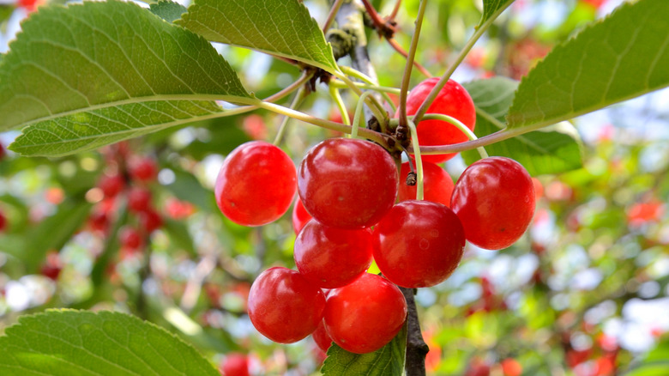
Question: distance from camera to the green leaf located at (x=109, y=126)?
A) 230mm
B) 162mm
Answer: B)

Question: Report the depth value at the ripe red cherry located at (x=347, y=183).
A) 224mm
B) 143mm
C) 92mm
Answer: B)

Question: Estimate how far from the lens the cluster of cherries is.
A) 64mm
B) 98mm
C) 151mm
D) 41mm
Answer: C)

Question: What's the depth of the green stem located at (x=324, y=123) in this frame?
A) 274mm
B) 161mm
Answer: B)

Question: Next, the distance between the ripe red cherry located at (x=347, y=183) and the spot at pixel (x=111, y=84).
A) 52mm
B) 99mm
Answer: A)

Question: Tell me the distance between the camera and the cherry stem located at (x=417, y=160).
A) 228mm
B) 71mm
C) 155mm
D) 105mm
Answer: C)

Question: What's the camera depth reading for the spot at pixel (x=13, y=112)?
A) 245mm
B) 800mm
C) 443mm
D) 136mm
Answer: D)

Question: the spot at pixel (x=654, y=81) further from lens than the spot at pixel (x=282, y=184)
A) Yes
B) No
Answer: B)

